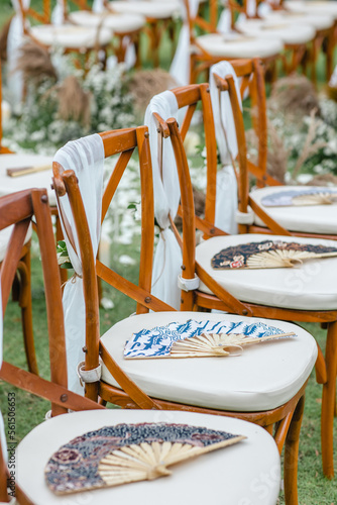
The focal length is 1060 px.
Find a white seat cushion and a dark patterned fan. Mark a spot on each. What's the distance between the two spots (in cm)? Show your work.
White seat cushion: at (217, 375), depth ≈ 191.9 cm
Dark patterned fan: at (128, 453), depth ≈ 172.2 cm
Gap in the image plane ≈ 18.7 cm
Depth gap = 191.9 − 172.2 = 19.7 cm
Total distance = √(gap in the image plane² + depth gap²) = √(18.7² + 19.7²) = 27.2 cm
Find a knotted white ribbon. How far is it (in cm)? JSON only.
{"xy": [91, 198], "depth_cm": 198.2}
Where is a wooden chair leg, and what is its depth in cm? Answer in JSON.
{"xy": [27, 312], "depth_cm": 273.6}
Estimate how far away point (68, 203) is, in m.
1.861
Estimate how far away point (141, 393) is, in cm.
192.8
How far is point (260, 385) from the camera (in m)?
1.889
